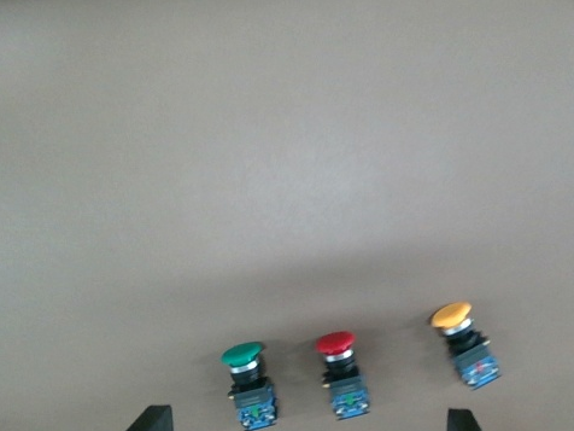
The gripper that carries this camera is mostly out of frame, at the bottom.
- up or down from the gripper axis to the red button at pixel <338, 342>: down
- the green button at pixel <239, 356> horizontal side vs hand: left
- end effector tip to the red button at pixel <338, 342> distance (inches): 11.3
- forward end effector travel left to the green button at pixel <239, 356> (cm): 27.3
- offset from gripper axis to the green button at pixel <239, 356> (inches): left: 3.4, down: 2.9
